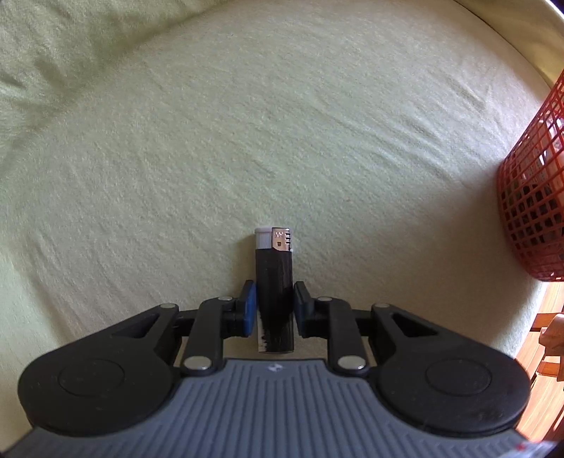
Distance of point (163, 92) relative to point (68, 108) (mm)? About 134 mm, straight-line.
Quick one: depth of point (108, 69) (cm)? Somewhere near 21.3 cm.
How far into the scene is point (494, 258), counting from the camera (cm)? Depth: 17.9 cm.
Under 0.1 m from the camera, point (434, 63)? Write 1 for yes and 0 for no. 0
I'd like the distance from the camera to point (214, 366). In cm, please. Roughly 6.1 cm from the viewpoint.
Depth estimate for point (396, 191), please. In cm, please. About 19.0 cm.
